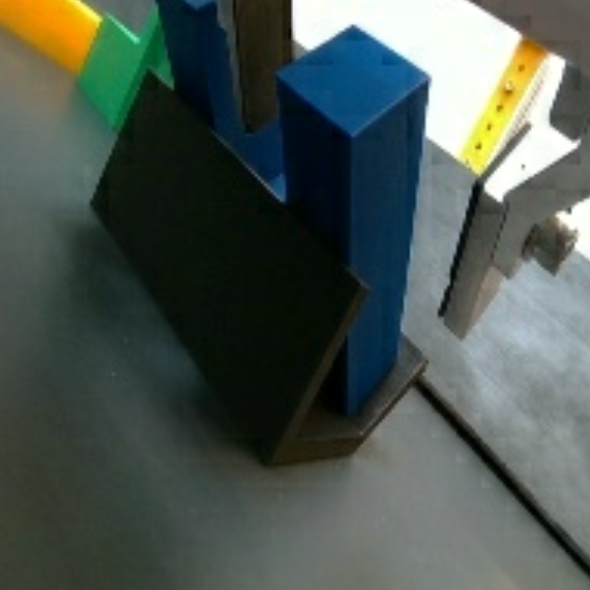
Question: State how much farther from the camera point (x=541, y=324) is than point (x=399, y=579).
A: 23.5 centimeters B: 13.1 centimeters
Answer: A

Question: State how much farther from the camera point (x=63, y=290) is than point (x=200, y=523).
A: 5.5 centimeters B: 2.2 centimeters C: 3.5 centimeters
Answer: C

Question: State how much farther from the camera point (x=408, y=408) is than point (x=358, y=299).
A: 72.5 centimeters B: 34.7 centimeters C: 16.6 centimeters D: 7.9 centimeters
Answer: C

Question: Point (x=541, y=324) is how far from point (x=408, y=408)?
A: 15.3 centimeters B: 8.6 centimeters C: 27.4 centimeters D: 48.9 centimeters
Answer: A

Question: Between point (x=200, y=523) and point (x=290, y=97), how far is it?
A: 5.8 centimeters B: 17.2 centimeters C: 8.3 centimeters D: 11.9 centimeters
Answer: C

Question: Does point (x=290, y=97) fall at a range of less than 9 centimeters from the camera?
A: No B: Yes
Answer: A

